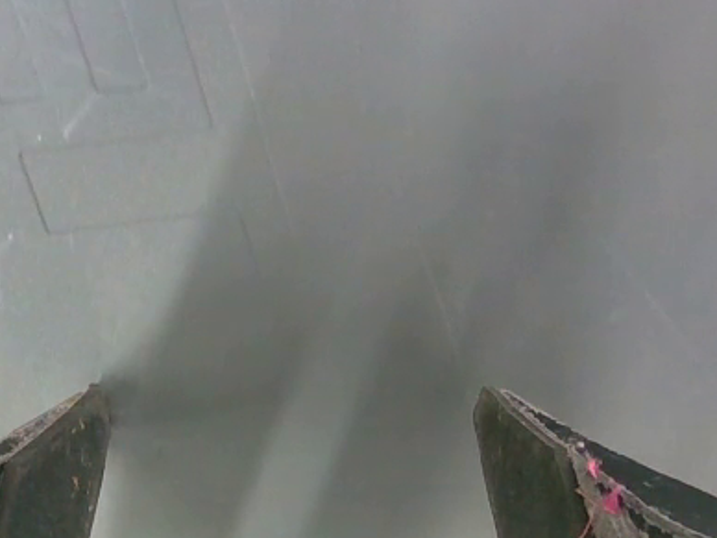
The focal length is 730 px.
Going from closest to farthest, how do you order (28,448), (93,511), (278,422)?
(28,448), (93,511), (278,422)

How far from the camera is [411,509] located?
16.3 centimetres

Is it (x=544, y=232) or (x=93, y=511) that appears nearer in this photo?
(x=93, y=511)

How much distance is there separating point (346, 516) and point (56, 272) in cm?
8.3

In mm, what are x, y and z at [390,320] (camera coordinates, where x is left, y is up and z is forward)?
(-7, -11, 155)

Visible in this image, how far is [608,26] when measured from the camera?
0.504 feet

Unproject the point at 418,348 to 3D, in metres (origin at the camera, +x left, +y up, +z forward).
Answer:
(-0.013, -0.017, 0.157)

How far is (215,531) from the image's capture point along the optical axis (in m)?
0.157

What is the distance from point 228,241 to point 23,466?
0.206 ft

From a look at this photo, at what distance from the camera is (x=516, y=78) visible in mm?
152

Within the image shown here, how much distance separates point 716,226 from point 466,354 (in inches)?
2.38

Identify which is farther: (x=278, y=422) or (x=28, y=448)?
(x=278, y=422)

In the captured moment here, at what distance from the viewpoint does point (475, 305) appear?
0.158 meters

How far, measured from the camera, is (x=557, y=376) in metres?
0.163

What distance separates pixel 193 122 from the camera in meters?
0.143

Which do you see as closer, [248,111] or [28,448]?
[28,448]

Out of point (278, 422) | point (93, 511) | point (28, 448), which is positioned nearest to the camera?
point (28, 448)

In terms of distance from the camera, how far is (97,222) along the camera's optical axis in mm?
143

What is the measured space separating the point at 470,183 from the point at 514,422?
0.170 feet

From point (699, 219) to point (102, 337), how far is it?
0.426 ft

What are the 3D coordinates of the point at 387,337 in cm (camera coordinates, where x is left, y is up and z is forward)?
(-0.6, -1.5, 15.6)

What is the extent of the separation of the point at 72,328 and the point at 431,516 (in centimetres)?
9.0

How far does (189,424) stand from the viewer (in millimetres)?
152
